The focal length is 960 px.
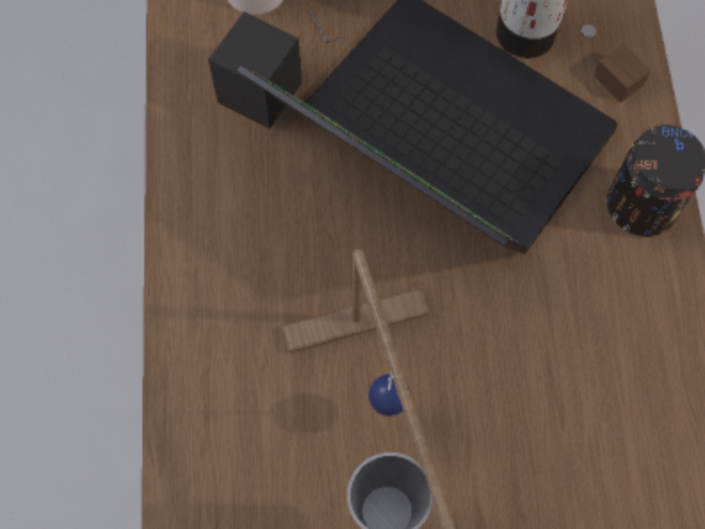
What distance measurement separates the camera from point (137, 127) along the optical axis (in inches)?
86.35

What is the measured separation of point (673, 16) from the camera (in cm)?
233.8

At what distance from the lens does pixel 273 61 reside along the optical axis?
3.602 feet

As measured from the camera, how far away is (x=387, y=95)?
1170 millimetres

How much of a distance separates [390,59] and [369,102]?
0.223 feet

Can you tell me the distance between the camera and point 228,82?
3.671ft

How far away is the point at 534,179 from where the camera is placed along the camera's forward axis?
112.3 cm

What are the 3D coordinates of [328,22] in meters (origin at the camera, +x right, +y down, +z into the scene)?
(-0.028, -0.302, 1.227)

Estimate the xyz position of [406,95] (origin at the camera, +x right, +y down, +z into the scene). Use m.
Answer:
(0.067, -0.203, 1.169)

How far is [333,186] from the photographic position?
3.714 feet

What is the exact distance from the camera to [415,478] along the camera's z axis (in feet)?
2.789

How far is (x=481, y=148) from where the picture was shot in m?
1.140

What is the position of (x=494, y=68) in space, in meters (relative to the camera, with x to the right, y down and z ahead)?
(0.176, -0.241, 1.188)
